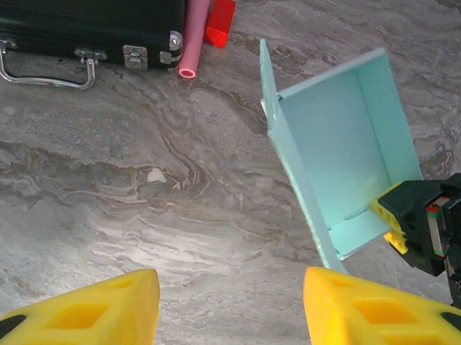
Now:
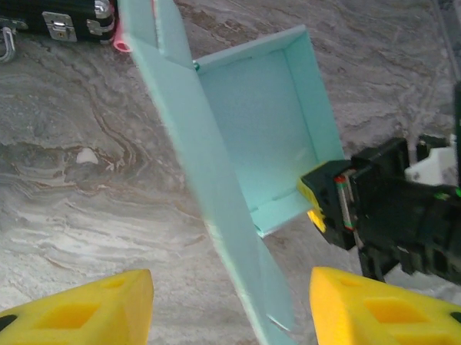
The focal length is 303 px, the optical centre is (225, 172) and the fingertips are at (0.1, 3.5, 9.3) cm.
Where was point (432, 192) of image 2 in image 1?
out of view
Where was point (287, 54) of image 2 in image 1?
[361, 79]
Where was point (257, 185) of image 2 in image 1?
[330, 204]
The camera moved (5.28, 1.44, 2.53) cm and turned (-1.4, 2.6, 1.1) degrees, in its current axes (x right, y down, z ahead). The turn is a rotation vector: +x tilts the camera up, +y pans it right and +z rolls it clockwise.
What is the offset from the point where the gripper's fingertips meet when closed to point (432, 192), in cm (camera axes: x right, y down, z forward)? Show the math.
Same point in image 1: out of view, so can't triangulate
Estimated depth ≈ 18.9 cm
Right of the camera ≈ 13.1 cm
Down from the camera ≈ 1.3 cm
Offset = (right, down, depth) − fingertips = (13.1, 1.3, 18.9) − (0.1, 3.5, 9.3) = (13.0, -2.2, 9.6) cm
Would closing now pinch that exact spot? no
